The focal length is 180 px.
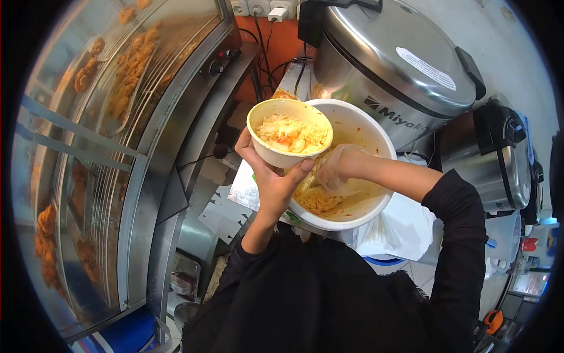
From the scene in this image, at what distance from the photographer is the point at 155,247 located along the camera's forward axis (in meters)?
0.46

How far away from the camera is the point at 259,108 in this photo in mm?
199

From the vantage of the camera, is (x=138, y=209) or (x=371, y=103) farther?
(x=138, y=209)

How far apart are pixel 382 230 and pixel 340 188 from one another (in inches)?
10.74

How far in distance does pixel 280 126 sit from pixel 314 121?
0.161 ft

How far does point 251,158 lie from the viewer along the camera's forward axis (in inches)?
8.15

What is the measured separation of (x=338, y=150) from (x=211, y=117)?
447 millimetres

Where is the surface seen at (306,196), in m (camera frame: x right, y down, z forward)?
(0.042, 0.045, 0.421)

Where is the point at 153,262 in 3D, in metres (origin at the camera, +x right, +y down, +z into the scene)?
(-0.478, 0.302, 0.456)

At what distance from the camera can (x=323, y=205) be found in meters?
0.41

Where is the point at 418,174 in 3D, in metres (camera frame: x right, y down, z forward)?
(0.183, -0.004, 0.206)

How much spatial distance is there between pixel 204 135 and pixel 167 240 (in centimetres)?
37.7

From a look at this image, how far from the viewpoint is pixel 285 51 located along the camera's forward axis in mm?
671

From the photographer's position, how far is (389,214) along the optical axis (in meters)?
0.47

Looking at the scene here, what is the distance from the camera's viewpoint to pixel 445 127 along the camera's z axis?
45.0cm

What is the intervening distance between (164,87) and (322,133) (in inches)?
19.69

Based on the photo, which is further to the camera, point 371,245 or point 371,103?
point 371,245

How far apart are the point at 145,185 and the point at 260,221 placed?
14.82 inches

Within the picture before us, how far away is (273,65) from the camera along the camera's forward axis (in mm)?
718

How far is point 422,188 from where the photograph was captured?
20.3 centimetres
